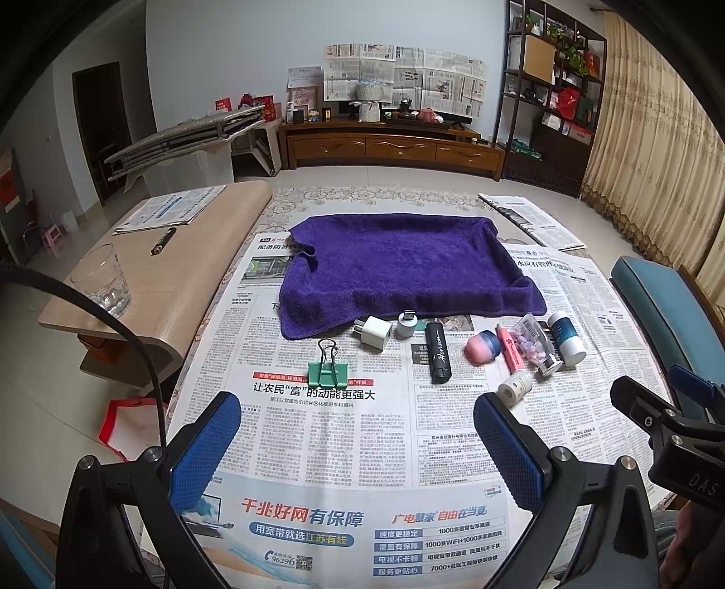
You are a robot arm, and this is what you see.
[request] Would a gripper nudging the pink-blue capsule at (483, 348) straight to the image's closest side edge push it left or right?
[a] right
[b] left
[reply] a
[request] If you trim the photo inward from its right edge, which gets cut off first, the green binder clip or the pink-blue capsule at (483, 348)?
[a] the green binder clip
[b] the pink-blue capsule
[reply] b
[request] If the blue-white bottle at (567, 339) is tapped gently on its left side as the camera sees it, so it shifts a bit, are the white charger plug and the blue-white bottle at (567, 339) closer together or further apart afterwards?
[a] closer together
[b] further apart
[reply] b
